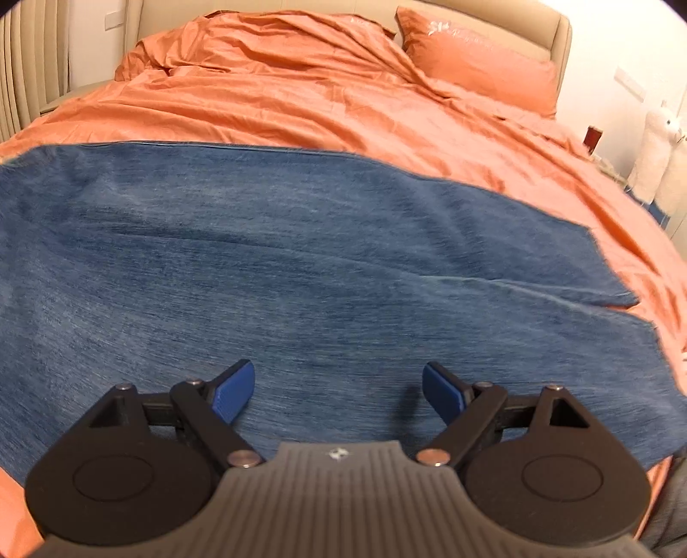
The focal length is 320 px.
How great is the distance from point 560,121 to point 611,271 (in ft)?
4.32

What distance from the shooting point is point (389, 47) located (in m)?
0.73

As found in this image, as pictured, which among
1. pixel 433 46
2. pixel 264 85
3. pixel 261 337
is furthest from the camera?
pixel 433 46

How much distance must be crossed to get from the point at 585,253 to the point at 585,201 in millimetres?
200

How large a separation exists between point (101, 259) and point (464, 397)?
244 millimetres

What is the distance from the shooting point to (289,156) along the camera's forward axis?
13.92 inches

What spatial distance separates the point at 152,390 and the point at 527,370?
215mm

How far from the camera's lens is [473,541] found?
0.03 metres

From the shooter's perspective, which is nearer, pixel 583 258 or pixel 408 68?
pixel 583 258

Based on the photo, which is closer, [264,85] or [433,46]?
[264,85]

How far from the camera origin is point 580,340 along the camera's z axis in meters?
0.20

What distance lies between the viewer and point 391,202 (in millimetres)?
317

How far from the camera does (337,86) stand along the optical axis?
23.25 inches

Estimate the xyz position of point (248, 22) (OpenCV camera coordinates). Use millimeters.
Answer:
(-285, -797, 674)

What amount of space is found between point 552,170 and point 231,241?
0.57 meters

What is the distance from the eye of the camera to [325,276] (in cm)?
20.7

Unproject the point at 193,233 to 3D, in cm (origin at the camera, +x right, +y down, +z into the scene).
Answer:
(-12.0, -4.4, 23.3)

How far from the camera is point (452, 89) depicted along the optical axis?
29.71 inches

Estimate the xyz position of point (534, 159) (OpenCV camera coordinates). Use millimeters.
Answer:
(366, -248, 499)

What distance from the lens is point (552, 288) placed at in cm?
25.5

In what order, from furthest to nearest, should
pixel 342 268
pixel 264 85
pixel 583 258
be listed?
pixel 264 85, pixel 583 258, pixel 342 268

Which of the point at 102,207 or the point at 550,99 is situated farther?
the point at 550,99

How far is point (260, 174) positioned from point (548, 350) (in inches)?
12.42
